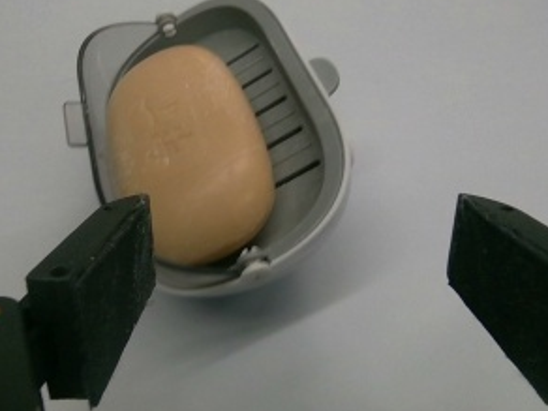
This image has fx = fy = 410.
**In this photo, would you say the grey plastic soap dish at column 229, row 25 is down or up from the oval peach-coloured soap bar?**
Up

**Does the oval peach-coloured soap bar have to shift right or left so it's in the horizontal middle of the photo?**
Right

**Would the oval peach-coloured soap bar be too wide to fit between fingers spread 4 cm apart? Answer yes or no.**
Yes

